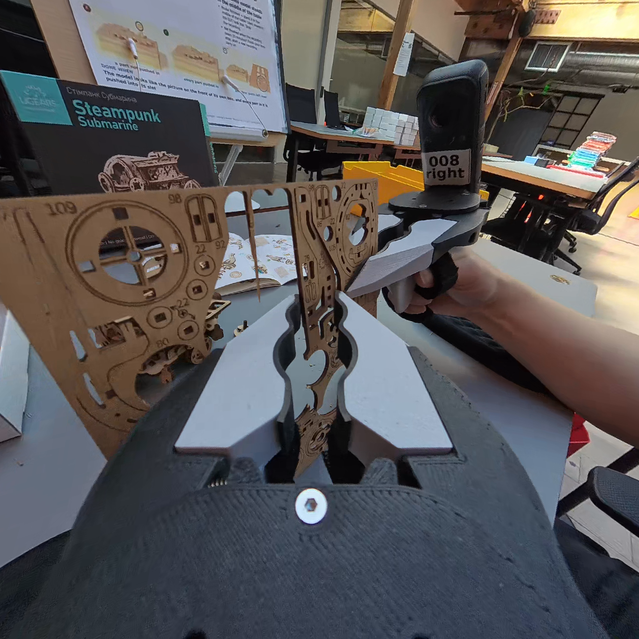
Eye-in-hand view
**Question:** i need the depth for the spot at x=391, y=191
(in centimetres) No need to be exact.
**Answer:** I'd say 56cm.

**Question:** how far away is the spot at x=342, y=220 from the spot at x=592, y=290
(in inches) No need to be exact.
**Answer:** It comes to 26in.

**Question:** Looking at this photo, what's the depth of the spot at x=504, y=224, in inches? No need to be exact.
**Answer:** It's 80in away.

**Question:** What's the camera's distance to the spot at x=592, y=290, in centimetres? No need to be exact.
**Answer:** Somewhere near 54cm.

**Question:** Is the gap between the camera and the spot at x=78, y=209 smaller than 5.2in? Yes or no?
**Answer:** yes

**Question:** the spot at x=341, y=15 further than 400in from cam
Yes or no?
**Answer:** no

